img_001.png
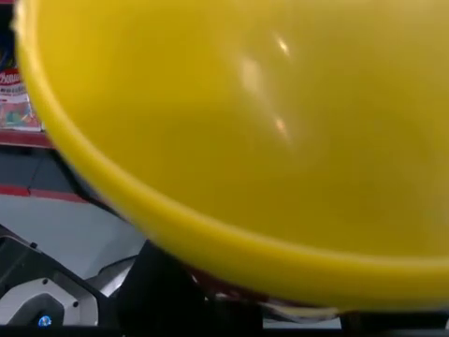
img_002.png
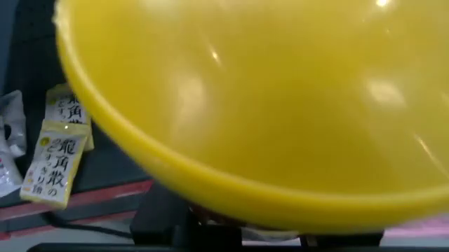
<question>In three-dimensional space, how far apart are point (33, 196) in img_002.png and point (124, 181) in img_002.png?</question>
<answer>0.21 meters.</answer>
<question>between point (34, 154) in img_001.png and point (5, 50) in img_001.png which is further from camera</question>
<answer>Point (34, 154) in img_001.png.</answer>
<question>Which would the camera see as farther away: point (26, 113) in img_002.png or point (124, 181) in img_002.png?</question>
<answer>Point (26, 113) in img_002.png.</answer>
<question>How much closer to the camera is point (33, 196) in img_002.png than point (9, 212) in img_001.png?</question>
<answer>0.70 meters.</answer>
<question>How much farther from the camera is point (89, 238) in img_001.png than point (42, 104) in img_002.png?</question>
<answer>0.53 meters.</answer>
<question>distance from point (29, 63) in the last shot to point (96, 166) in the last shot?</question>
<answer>0.32 meters.</answer>
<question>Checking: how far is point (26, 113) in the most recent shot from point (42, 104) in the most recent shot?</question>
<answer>0.04 meters.</answer>
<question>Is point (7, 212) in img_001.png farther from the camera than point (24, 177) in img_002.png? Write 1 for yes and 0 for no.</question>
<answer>1</answer>
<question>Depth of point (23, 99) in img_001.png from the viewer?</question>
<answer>0.77 meters.</answer>
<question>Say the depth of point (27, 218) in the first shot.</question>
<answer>1.21 meters.</answer>
